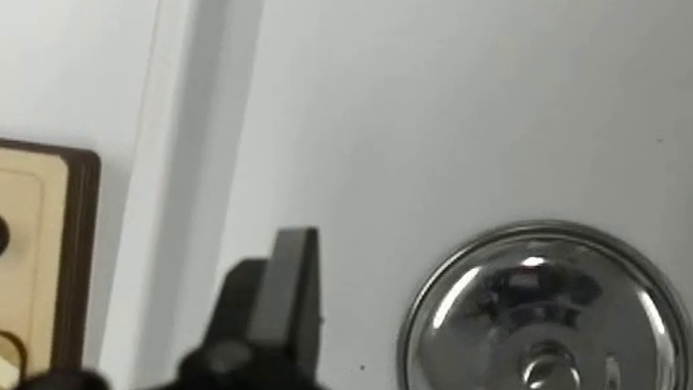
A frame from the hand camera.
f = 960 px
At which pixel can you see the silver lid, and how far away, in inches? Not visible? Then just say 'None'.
546,342, 12.1 inches

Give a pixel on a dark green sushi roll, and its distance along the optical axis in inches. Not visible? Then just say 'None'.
None

